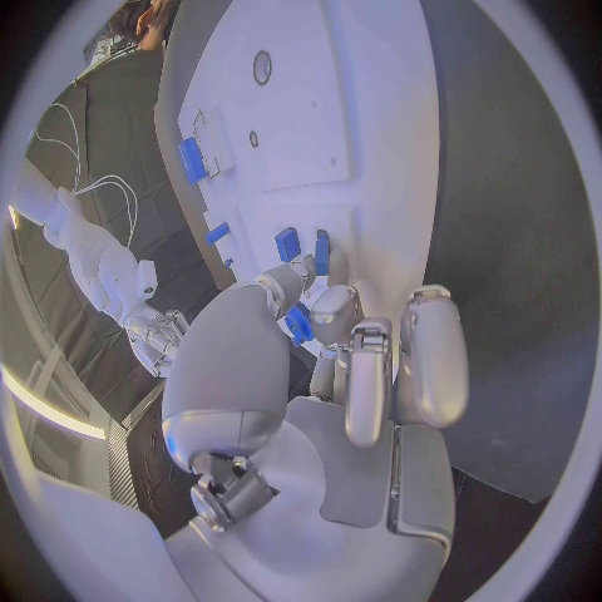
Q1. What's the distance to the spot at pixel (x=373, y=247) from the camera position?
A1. 0.111 meters.

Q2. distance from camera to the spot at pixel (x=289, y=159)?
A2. 0.110 meters.

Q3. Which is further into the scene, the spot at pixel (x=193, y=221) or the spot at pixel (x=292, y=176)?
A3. The spot at pixel (x=193, y=221).

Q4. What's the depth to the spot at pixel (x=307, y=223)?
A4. 0.134 meters.

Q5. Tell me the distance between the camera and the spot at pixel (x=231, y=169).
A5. 0.178 meters.

